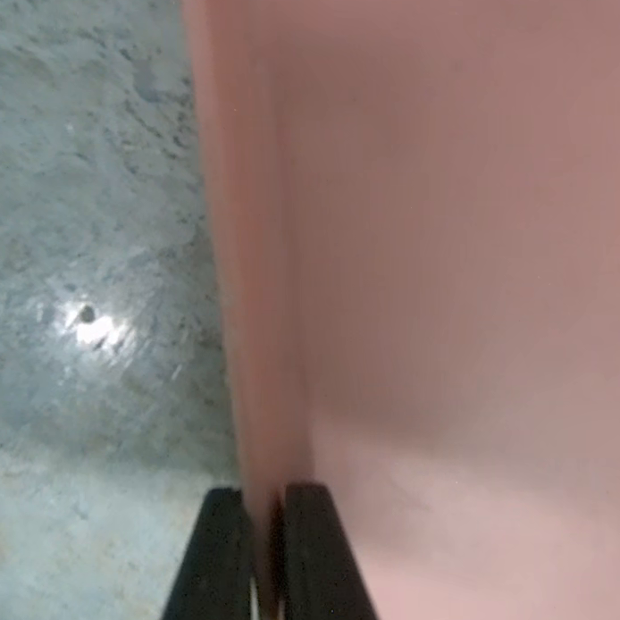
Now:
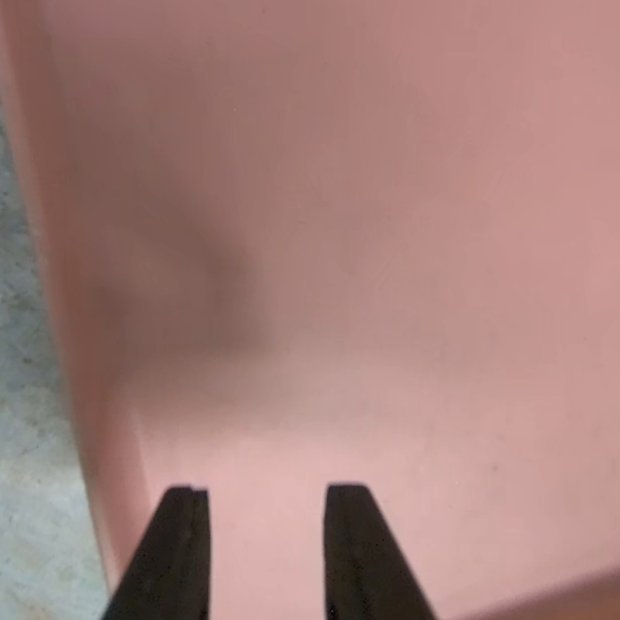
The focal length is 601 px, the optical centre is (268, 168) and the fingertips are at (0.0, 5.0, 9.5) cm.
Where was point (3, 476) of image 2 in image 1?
[172, 515]
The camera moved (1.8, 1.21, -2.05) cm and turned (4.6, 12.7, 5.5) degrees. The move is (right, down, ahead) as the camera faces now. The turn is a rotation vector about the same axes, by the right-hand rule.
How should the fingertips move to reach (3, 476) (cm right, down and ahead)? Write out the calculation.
Same point in image 1: (172, 515)
Lens distortion: small
Without the rotation = (172, 515) rotated by (-4.6, -12.7, -5.5) degrees = (60, 621)
Shift in y = 621 - 476 = 145 px
Pixels from centre = 621 - 168 = 453 px
Depth = (focal length × move down - pixels from centre × move ahead) / shift = (601 × 1.21 - 453 × (-2.05)) / 145 = (727.21 - (-928.65)) / 145 = 1655.86 / 145 = 11.4 cm
Right of the camera ≈ -5.0 cm
Down from the camera ≈ 5.5 cm
From the fingertips = (right, down, depth) - fingertips = (-5.0, 5.5, 11.4) - (0.0, 5.0, 9.5) = (-5.0, 0.5, 1.9) cm
If I closed now, would that point be between the fingertips? no
